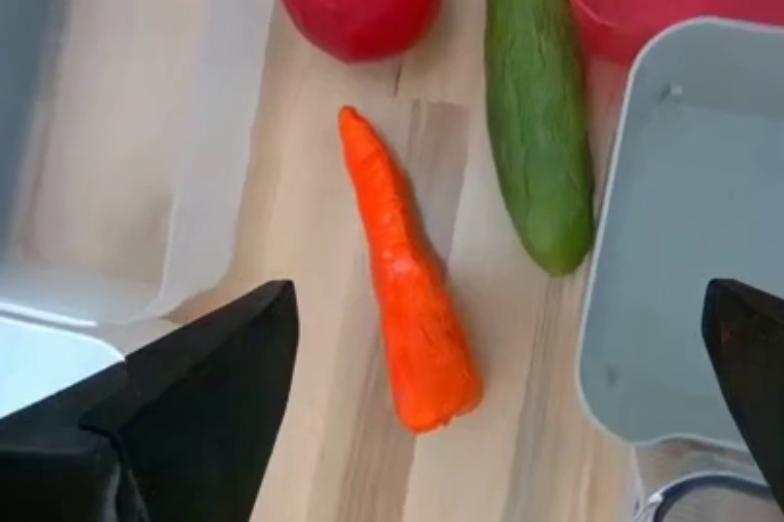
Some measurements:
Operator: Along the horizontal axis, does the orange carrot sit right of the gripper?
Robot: Nope
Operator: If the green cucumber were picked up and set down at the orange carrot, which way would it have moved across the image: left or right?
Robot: Left
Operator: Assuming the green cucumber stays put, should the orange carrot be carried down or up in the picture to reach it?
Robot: Up
